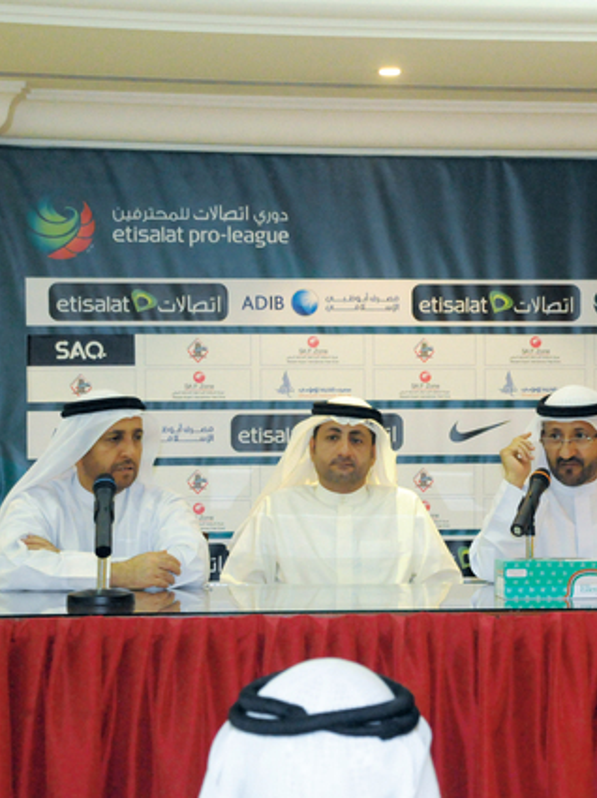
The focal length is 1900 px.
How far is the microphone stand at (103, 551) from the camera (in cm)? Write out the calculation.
Edges: (101, 475), (100, 613)
True size: about 31.5 cm
Size in pixels = sqrt((101 - 100)^2 + (613 - 475)^2) = 138 px
Depth = focal length * true size / size in pixels = 1900 * 31.5 / 138 = 433.7 cm
